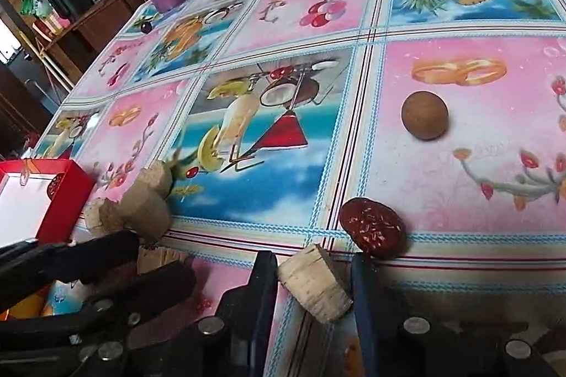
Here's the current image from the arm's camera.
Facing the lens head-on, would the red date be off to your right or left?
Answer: left
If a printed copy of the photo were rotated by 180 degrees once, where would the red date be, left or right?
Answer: left
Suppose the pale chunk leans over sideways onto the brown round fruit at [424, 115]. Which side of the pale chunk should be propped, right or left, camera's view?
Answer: right
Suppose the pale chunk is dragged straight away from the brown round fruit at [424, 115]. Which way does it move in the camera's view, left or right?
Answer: left
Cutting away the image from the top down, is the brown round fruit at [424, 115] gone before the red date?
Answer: yes
